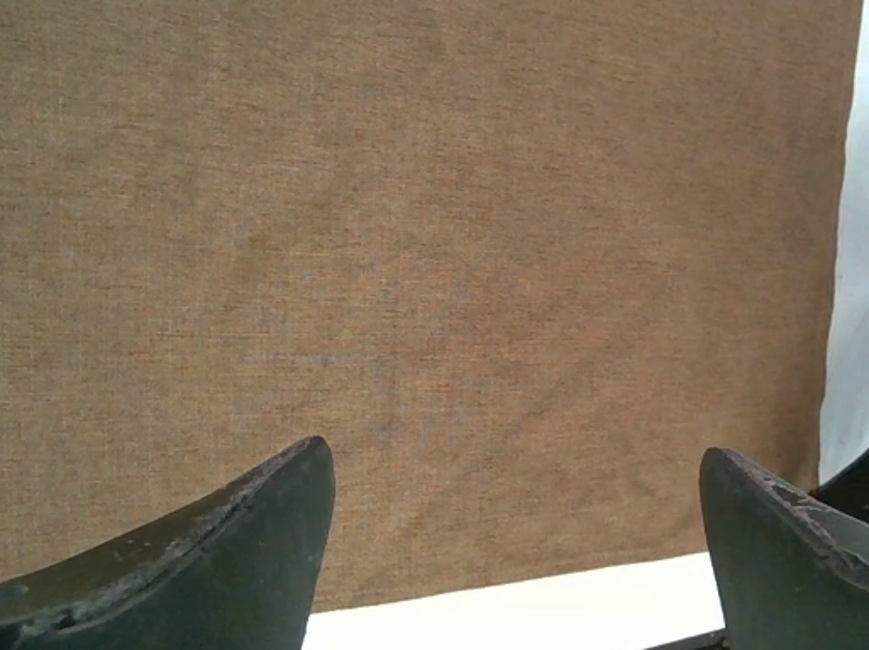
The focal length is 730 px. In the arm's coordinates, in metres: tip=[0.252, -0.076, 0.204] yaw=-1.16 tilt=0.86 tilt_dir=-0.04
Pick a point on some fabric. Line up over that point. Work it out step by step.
Fabric: at (407, 210)
Where the gripper would land: (315, 363)
Gap right in the image ≈ 0.044 m
Gap up in the image ≈ 0.068 m
Image right, in the arm's axes = (cos(yaw), sin(yaw)) = (cos(-1.16), sin(-1.16)) = (0.399, -0.917)
Image up, in the arm's axes = (-sin(yaw), cos(yaw)) = (0.917, 0.399)
Move = gap right · image right + gap up · image up = 0.044 · (0.399, -0.917) + 0.068 · (0.917, 0.399) = (0.080, -0.013) m
New position = tip + move = (0.252, -0.076) + (0.080, -0.013) = (0.332, -0.089) m
Length of the move = √(0.080² + (-0.013)²) = 0.081 m
Lined up before the move (within 0.02 m)? 0.081 ≥ 0.02, so no
